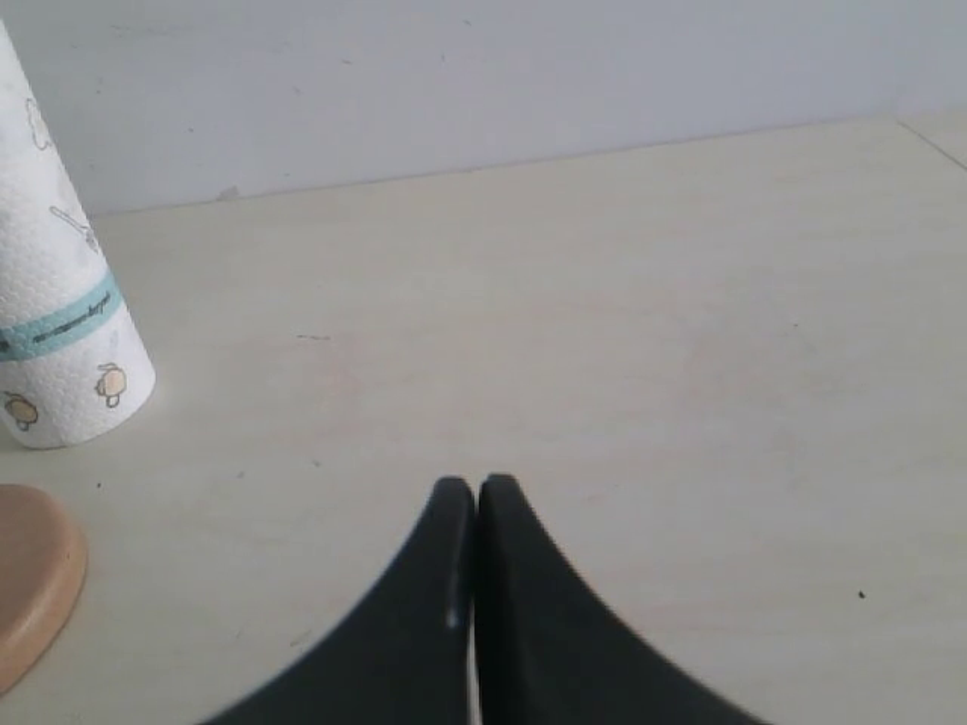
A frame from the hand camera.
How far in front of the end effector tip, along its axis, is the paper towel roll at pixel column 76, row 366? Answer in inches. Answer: Ignoring sideways offset, the paper towel roll at pixel column 76, row 366 is ahead of the fingertips along the tool axis by 10.6 in.
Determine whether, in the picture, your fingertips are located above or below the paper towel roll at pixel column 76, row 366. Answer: In the picture, the fingertips are below the paper towel roll at pixel column 76, row 366.
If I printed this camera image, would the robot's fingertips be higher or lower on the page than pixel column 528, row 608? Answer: The robot's fingertips are higher in the camera image.
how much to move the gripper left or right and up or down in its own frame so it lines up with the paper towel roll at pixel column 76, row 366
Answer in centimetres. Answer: The sideways and vertical offset from the gripper's axis to the paper towel roll at pixel column 76, row 366 is 21.2 cm left and 8.4 cm down.
